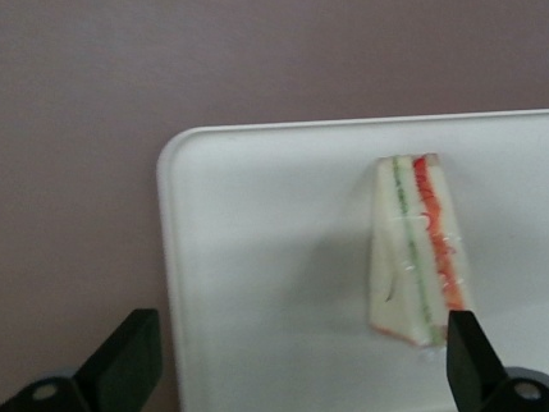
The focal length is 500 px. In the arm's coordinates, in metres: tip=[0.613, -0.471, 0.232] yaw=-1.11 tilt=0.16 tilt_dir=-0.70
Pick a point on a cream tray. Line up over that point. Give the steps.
Cream tray: at (265, 228)
Where the gripper would land: (284, 197)
Gap right in the image ≈ -0.015 m
Gap up in the image ≈ -0.024 m
Image right, in the arm's axes = (cos(yaw), sin(yaw)) = (cos(-1.11), sin(-1.11)) = (0.445, -0.896)
Image up, in the arm's axes = (-sin(yaw), cos(yaw)) = (0.896, 0.445)
Move = gap right · image right + gap up · image up = -0.015 · (0.445, -0.896) + (-0.024) · (0.896, 0.445) = (-0.028, 0.003) m
New position = tip + move = (0.613, -0.471) + (-0.028, 0.003) = (0.585, -0.468) m
Length of the move = √((-0.028)² + 0.003²) = 0.028 m
Already lined up (within 0.02 m)? 0.028 ≥ 0.02, so no
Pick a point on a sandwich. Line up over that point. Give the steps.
Sandwich: at (416, 247)
Where the gripper would land: (284, 197)
Gap right in the image ≈ 0.091 m
Gap up in the image ≈ -0.031 m
Image right, in the arm's axes = (cos(yaw), sin(yaw)) = (cos(-1.11), sin(-1.11)) = (0.445, -0.896)
Image up, in the arm's axes = (-sin(yaw), cos(yaw)) = (0.896, 0.445)
Move = gap right · image right + gap up · image up = 0.091 · (0.445, -0.896) + (-0.031) · (0.896, 0.445) = (0.013, -0.095) m
New position = tip + move = (0.613, -0.471) + (0.013, -0.095) = (0.626, -0.566) m
Length of the move = √(0.013² + (-0.095)²) = 0.096 m
Already lined up (within 0.02 m)? 0.096 ≥ 0.02, so no
